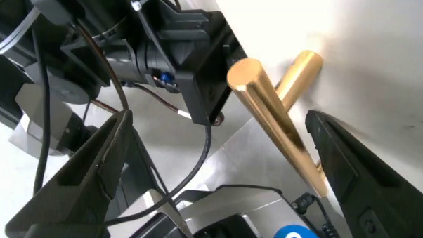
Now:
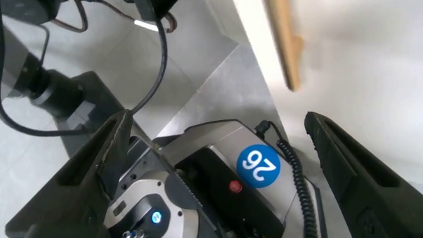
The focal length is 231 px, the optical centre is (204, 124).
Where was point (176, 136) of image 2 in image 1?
[206, 193]
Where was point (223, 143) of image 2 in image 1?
[258, 215]
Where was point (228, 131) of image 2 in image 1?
[264, 201]
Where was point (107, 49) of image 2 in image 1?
[149, 98]
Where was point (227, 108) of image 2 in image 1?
[269, 157]
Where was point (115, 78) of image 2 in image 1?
[156, 124]
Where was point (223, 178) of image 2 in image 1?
out of view
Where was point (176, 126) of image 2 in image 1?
[215, 168]
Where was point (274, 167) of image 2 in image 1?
out of view
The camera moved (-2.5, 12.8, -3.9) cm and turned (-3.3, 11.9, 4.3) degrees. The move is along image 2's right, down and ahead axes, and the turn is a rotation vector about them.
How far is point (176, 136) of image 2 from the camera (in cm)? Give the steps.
Same point in image 1: (206, 193)
Lens distortion: small
Without the rotation = (206, 193) rotated by (3.3, -11.9, -4.3) degrees = (163, 181)
Parallax in y = 181 - 136 = 45 px
Pixels from centre = 181 - 124 = 57 px
Depth = (focal length * move down - pixels from centre * move ahead) / parallax = (231 * 12.8 - 57 * (-3.9)) / 45 = (2956.8 - (-222.3)) / 45 = 3179.1 / 45 = 70.6 cm
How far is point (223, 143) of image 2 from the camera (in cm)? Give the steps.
Same point in image 1: (258, 215)
Lens distortion: small
Without the rotation = (258, 215) rotated by (3.3, -11.9, -4.3) degrees = (214, 195)
Parallax in y = 195 - 143 = 52 px
Pixels from centre = 195 - 124 = 71 px
Depth = (focal length * move down - pixels from centre * move ahead) / parallax = (231 * 12.8 - 71 * (-3.9)) / 52 = (2956.8 - (-276.9)) / 52 = 3233.7 / 52 = 62.2 cm
